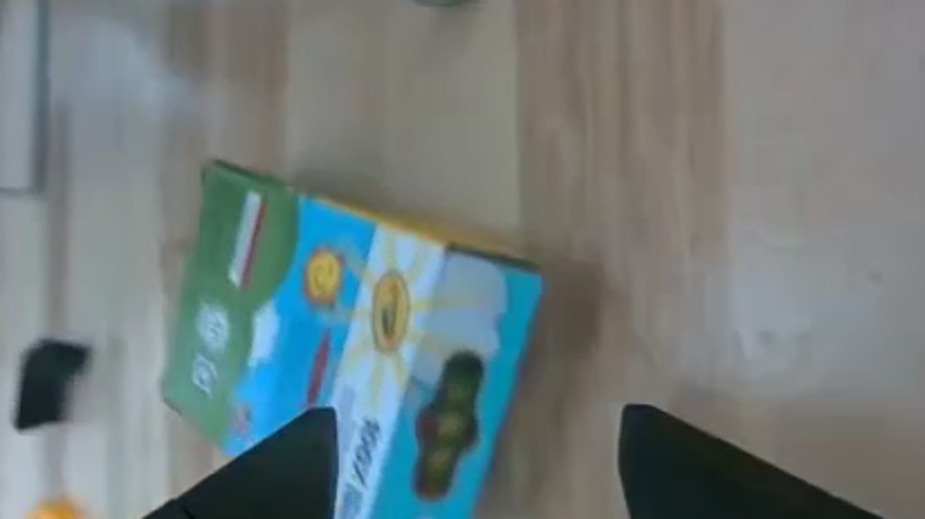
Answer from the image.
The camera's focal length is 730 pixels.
Input: Which ways, and how much each, should the gripper shift so its fingertips land on the teal printed cardboard box @ (353, 315), in m? Answer in JSON. Positive means right and down and forward.
Output: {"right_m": -0.025, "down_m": 0.000, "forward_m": 0.052}
